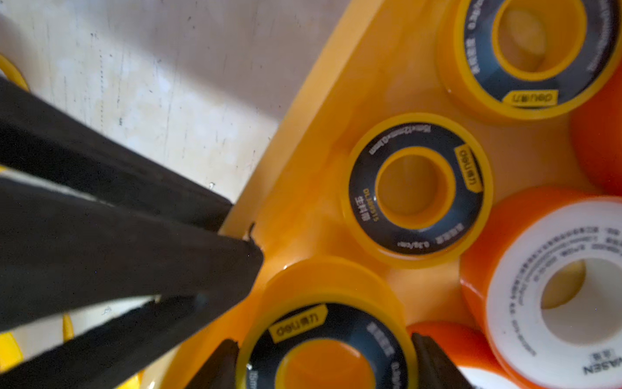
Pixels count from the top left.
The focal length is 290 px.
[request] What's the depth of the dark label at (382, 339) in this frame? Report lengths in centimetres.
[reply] Close to 8.6 centimetres.
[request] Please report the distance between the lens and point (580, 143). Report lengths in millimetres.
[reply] Depth: 109 millimetres.
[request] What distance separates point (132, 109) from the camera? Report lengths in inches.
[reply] I'd estimate 5.7 inches.
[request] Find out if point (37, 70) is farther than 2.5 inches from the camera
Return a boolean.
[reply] True
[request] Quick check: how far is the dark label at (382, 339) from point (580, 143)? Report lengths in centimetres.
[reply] 10.5 centimetres
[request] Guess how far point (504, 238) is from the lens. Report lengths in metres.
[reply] It's about 0.104 metres away.
